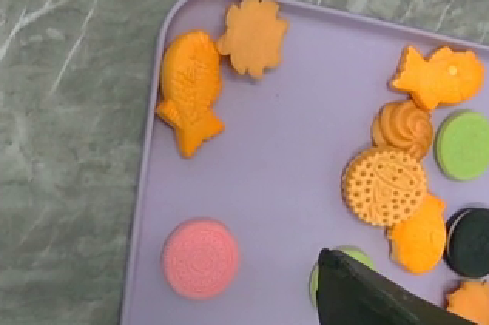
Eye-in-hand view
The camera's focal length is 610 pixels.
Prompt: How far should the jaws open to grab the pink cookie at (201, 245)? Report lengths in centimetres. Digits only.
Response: 4.4

